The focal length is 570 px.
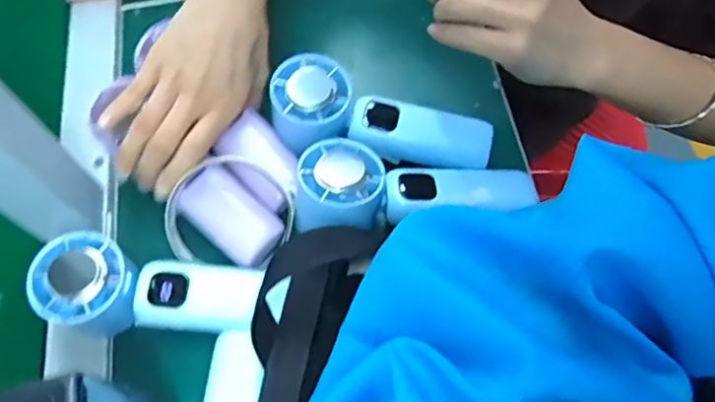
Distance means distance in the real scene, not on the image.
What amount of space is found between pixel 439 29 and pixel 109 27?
0.990 ft

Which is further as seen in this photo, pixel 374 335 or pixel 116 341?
pixel 116 341

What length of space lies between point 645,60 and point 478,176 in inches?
4.91

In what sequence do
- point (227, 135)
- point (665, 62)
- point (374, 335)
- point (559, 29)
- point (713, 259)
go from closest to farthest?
point (713, 259) → point (374, 335) → point (559, 29) → point (665, 62) → point (227, 135)

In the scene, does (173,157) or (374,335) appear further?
(173,157)

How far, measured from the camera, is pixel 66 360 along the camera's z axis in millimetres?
367

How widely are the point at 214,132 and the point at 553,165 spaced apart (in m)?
0.449

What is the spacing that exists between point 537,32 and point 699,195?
0.122m

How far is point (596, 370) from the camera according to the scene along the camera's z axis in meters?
0.213

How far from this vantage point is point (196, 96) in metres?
0.366

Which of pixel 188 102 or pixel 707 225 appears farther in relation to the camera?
pixel 188 102

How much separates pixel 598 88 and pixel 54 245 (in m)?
0.345

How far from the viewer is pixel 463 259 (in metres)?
0.259

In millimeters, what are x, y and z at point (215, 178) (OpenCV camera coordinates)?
(-97, -15, 388)

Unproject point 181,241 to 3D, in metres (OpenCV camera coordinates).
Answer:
(-0.117, 0.027, 0.377)

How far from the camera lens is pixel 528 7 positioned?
11.66 inches

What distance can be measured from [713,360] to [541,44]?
0.179 meters

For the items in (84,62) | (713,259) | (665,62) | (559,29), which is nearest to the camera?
(713,259)

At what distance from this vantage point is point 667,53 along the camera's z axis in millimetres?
358

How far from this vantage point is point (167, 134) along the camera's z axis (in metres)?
0.363

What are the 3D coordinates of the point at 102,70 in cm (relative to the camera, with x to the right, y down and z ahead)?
(-20.4, -10.5, 45.5)

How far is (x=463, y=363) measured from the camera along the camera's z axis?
0.227 meters

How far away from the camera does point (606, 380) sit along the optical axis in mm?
213
